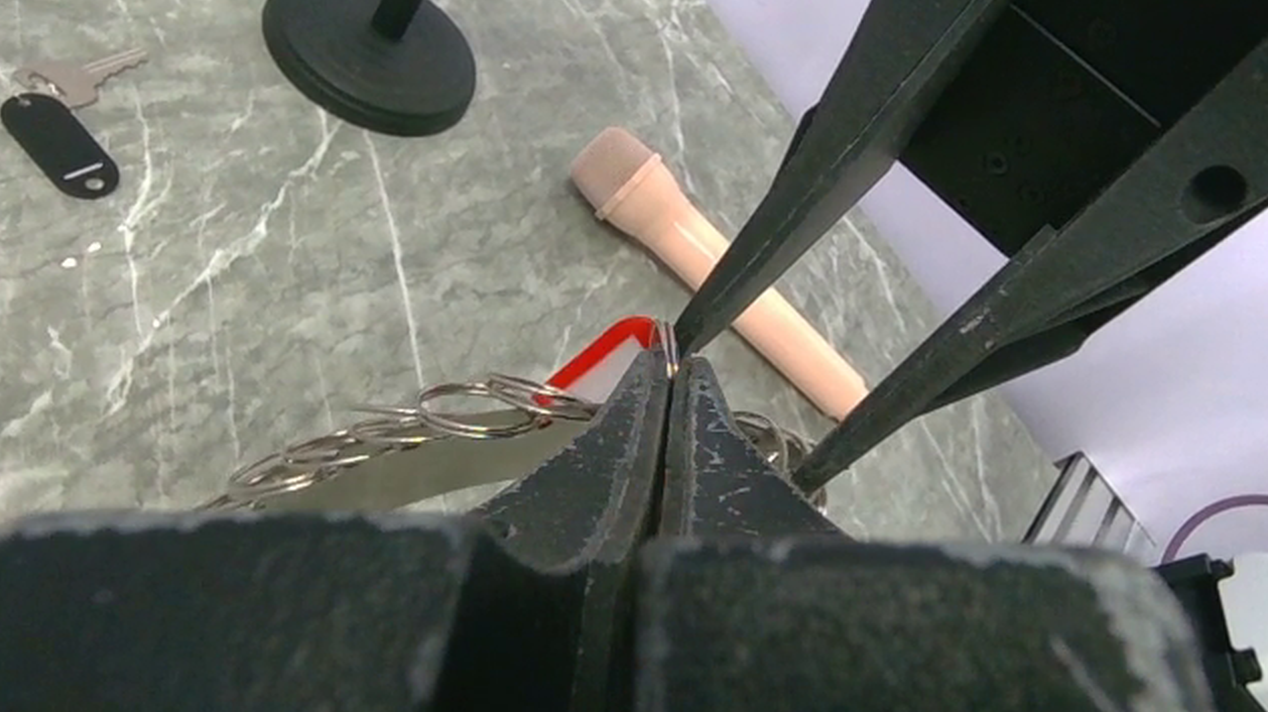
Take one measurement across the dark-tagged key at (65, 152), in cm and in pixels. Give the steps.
Real span ~ 4.8 cm
Endpoints: (17, 96), (101, 194)
Span in pixels = sqrt((101 - 17)**2 + (194 - 96)**2) = 129 px
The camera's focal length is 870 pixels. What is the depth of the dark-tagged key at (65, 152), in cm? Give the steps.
Distance from the camera = focal length * real span / span in pixels = 870 * 4.8 / 129 = 32.4 cm
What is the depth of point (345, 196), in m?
0.40
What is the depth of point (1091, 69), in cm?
15.7
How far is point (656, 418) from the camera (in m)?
0.11
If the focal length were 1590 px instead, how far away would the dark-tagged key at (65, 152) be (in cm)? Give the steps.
Distance from the camera = focal length * real span / span in pixels = 1590 * 4.8 / 129 = 59.2 cm
